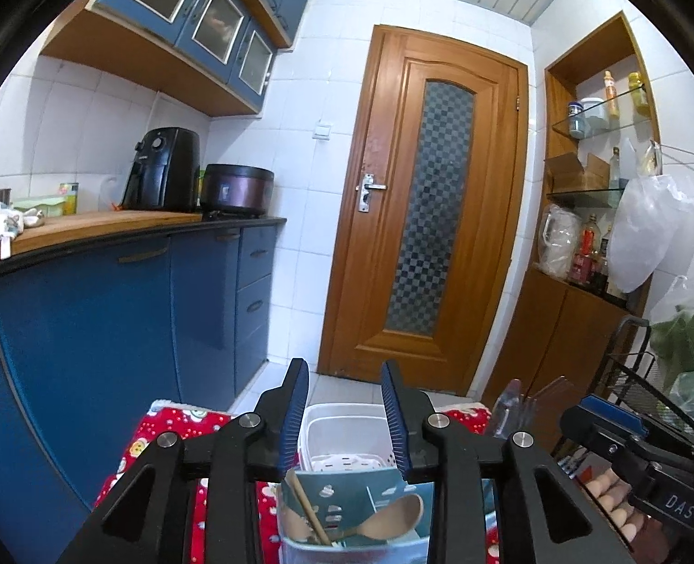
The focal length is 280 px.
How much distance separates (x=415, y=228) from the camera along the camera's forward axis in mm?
1268

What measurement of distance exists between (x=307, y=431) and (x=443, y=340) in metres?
1.226

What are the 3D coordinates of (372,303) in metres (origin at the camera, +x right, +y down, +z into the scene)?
(0.124, 0.103, 1.356)

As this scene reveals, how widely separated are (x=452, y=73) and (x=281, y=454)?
5.176ft

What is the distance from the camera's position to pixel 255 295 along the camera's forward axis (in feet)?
3.960

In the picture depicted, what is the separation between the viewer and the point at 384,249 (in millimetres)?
1294

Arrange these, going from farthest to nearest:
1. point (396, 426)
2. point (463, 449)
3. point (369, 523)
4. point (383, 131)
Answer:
point (383, 131), point (369, 523), point (396, 426), point (463, 449)

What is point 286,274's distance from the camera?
4.560ft

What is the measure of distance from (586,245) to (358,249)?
99.4 cm

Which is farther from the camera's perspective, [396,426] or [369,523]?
[369,523]

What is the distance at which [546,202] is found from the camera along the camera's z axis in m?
1.022

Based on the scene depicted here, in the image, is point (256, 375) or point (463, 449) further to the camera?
point (256, 375)

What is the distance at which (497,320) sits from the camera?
1318mm

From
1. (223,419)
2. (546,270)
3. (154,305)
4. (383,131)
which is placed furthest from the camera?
(383,131)

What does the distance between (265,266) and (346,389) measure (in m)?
0.742

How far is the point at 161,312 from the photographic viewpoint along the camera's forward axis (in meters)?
0.570

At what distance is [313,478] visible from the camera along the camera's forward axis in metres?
0.156

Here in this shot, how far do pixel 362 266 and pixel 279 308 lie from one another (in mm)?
487

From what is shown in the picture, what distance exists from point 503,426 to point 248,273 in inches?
41.58

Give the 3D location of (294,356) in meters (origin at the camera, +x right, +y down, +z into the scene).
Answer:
(-0.287, 0.406, 1.492)

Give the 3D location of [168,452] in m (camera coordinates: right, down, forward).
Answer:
(-0.048, 0.045, 0.054)

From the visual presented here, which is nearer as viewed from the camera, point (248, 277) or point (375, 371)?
point (248, 277)

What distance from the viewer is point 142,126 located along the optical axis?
779 millimetres
